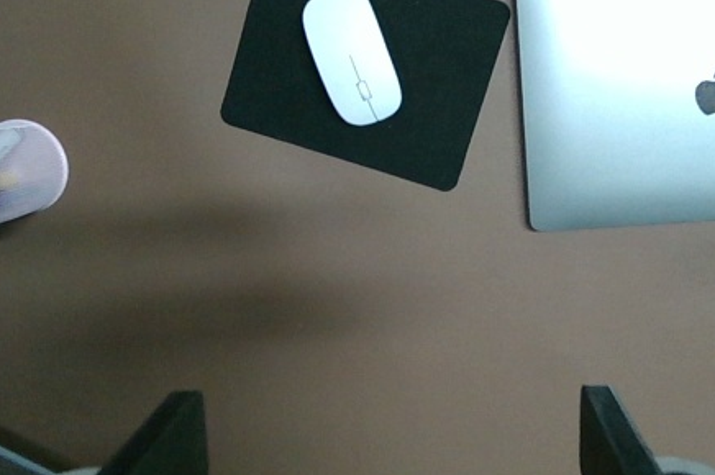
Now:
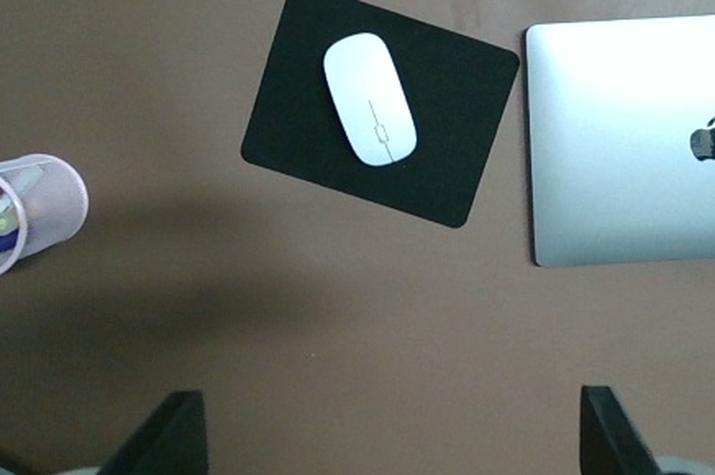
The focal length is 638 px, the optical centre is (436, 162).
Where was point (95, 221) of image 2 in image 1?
[76, 188]
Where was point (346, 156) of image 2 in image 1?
[329, 116]
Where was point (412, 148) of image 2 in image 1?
[397, 106]
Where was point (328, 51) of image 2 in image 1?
[308, 5]
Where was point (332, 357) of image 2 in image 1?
[319, 328]
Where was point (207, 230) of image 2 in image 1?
[188, 196]
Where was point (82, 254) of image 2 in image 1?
[64, 222]
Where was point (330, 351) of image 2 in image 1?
[318, 321]
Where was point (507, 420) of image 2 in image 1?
[504, 393]
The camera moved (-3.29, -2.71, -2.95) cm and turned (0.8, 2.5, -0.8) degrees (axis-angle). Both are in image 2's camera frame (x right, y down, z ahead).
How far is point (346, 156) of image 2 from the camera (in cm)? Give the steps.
Match in image 1: (329, 116)
Lens distortion: small
Corrected for the turn = (329, 116) rotated by (-0.8, -2.5, 0.8) degrees = (301, 123)
Shift in x = 301 - 346 = -45 px
Pixels from centre = 301 - 436 = -135 px
Depth = (focal length * move right - pixels from centre * move ahead) / shift = (638 * (-3.29) - (-135) * (-2.95)) / (-45) = (-2099.02 - 398.25) / (-45) = -2497.27 / (-45) = 55.5 cm
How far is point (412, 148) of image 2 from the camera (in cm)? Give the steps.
Match in image 1: (397, 106)
Lens distortion: small
Corrected for the turn = (397, 106) rotated by (-0.8, -2.5, 0.8) degrees = (370, 114)
Shift in x = 370 - 412 = -42 px
Pixels from centre = 370 - 436 = -66 px
Depth = (focal length * move right - pixels from centre * move ahead) / shift = (638 * (-3.29) - (-66) * (-2.95)) / (-42) = (-2099.02 - 194.7) / (-42) = -2293.72 / (-42) = 54.6 cm
